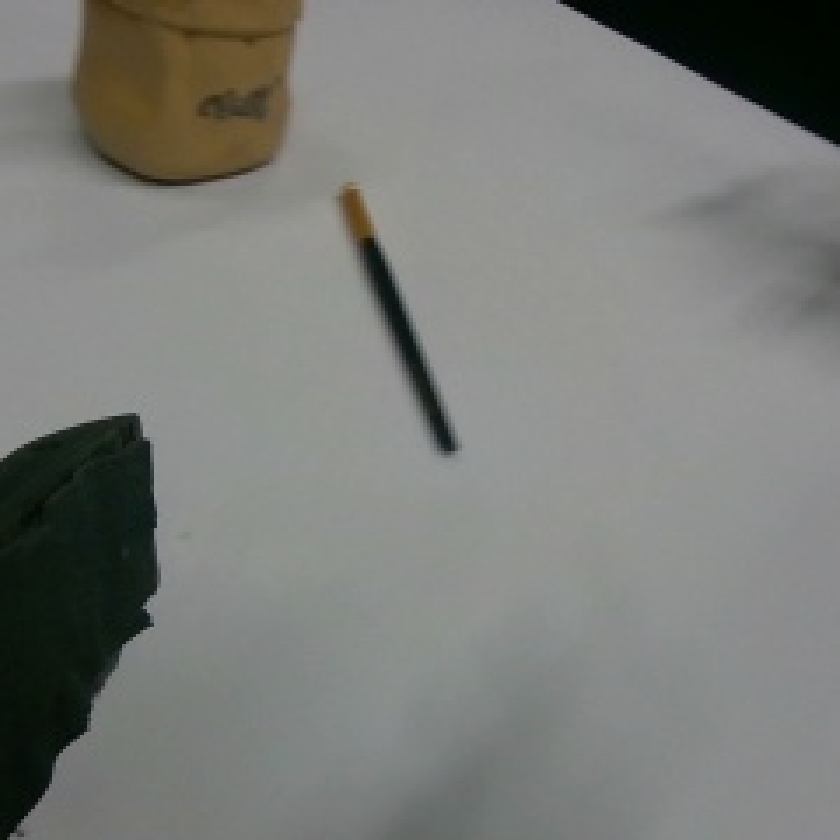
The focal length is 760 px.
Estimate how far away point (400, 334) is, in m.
0.265
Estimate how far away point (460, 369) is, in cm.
26.3
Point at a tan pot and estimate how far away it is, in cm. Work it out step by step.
Pixel: (187, 61)
Edge pixels: (75, 91), (288, 91)
Span in pixels = 288 - 75 = 213 px
Actual span ~ 8.0 cm
Depth = focal length * actual span / span in pixels = 760 * 8.0 / 213 = 28.5 cm
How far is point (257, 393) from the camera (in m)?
0.228
